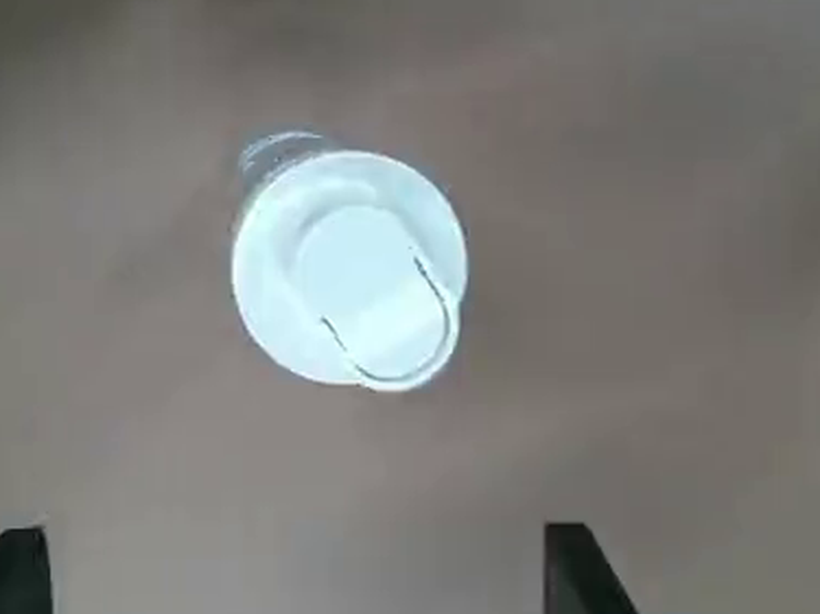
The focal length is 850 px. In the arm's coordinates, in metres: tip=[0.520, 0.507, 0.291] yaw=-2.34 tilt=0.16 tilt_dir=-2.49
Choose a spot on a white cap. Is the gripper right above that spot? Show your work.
White cap: pixel (350, 265)
Spot straight below the gripper: (246, 266)
Error right in the image ≈ 0.014 m
Error up in the image ≈ 0.044 m
Image right, in the arm's axes = (cos(yaw), sin(yaw)) = (cos(-2.34), sin(-2.34)) = (-0.696, -0.718)
Image up, in the arm's axes = (-sin(yaw), cos(yaw)) = (0.718, -0.696)
Move = error right × image right + error up × image up = 0.014 × (-0.696, -0.718) + 0.044 × (0.718, -0.696) = (0.022, -0.041) m
New position = tip + move = (0.520, 0.507) + (0.022, -0.041) = (0.542, 0.466) m
Distance to move = √(0.022² + (-0.041)²) = 0.047 m
Lined up (within 0.02 m)? 0.047 ≥ 0.02, so no
